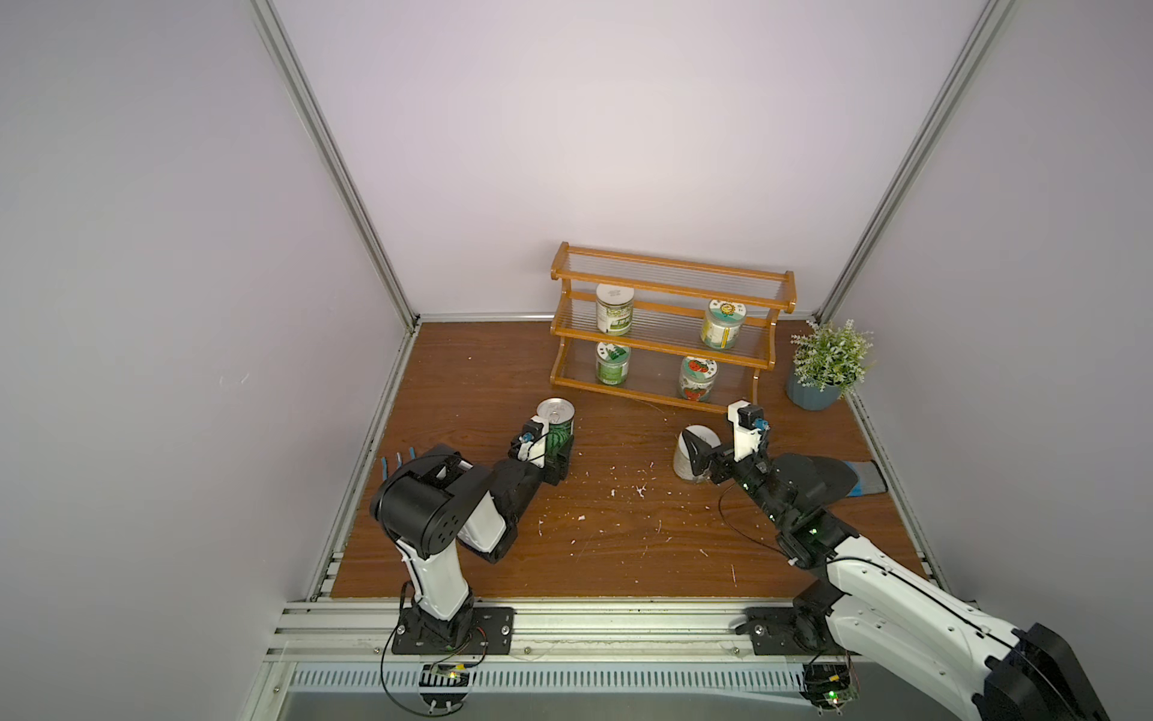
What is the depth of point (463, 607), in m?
0.67
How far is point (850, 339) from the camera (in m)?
0.91
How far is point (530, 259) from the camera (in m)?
0.92
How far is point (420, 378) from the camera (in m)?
1.12
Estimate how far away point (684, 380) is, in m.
1.00
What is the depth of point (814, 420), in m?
1.02
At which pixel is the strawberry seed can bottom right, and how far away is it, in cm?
(696, 383), 98.5 cm
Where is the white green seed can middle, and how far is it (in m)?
(614, 302), 0.919 m
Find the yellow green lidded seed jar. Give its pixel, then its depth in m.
(723, 323), 0.906 m
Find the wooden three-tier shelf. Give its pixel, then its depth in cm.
(672, 333), 99.0 cm
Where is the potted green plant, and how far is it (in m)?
(828, 363), 0.900 m
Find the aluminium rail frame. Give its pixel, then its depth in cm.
(561, 646), 74.0 cm
